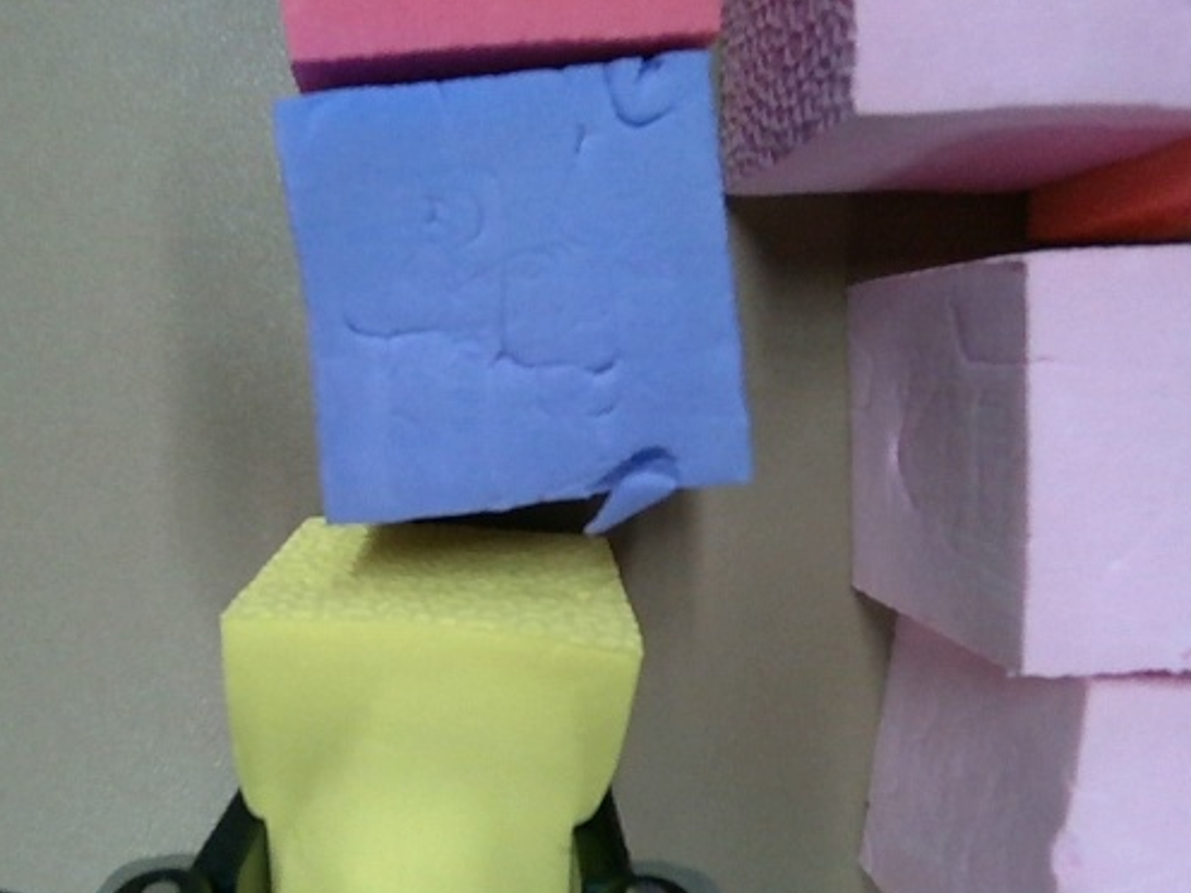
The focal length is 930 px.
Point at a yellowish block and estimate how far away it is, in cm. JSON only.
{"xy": [433, 678], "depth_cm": 12.7}
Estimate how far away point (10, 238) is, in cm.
17.8
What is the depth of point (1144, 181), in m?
0.152
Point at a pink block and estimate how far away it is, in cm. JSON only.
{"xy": [1050, 399], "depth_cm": 13.3}
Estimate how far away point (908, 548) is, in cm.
17.0
